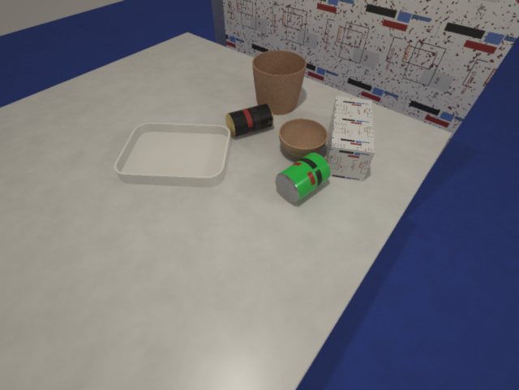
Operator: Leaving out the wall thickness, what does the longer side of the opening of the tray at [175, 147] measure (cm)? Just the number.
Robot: 25.3
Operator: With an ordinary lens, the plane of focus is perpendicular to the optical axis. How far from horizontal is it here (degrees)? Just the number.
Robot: 40
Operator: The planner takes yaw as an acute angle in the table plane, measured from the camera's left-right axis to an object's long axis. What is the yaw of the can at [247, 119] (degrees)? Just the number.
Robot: 25
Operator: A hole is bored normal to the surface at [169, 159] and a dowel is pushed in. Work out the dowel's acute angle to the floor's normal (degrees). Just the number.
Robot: 0
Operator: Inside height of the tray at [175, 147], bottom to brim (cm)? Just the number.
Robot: 2.7
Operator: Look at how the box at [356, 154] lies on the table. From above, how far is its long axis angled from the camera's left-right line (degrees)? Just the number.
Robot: 77
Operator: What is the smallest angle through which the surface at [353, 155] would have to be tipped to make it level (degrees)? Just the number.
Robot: 90
